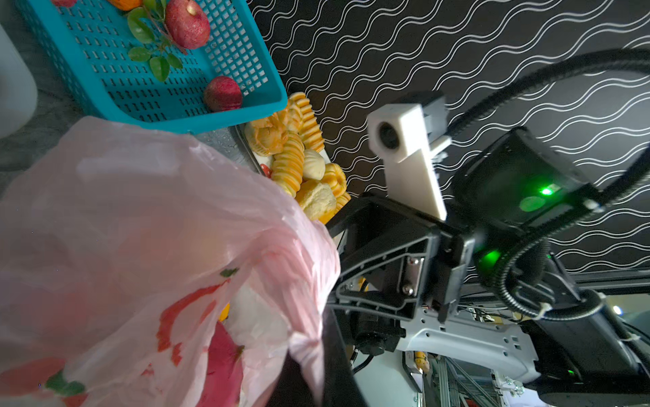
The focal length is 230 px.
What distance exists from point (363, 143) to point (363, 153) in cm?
2.3

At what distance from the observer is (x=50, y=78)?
20.9 centimetres

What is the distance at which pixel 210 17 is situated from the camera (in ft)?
1.13

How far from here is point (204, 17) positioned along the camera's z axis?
0.32 m

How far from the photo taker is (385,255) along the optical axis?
0.15 metres

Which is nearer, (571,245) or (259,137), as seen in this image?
(259,137)

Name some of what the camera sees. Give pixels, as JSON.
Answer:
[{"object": "pink dragon fruit", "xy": [221, 363]}, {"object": "bag", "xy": [140, 229]}]

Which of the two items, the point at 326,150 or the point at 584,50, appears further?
the point at 326,150

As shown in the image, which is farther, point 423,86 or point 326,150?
point 326,150

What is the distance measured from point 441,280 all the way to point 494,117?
0.44 metres

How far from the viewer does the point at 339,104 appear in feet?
1.82

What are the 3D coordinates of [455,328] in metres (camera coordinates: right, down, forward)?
(0.207, 0.183, 0.379)

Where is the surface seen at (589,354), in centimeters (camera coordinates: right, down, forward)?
(31.0, 16.4, 28.7)

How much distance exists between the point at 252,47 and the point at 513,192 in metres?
0.39

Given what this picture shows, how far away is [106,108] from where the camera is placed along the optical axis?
161 mm

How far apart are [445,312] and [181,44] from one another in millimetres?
446

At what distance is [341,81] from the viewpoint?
52.8cm

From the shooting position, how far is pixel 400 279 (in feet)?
0.54
